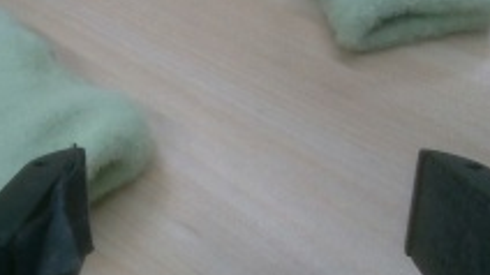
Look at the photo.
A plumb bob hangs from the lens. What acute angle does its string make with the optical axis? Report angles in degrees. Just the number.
34

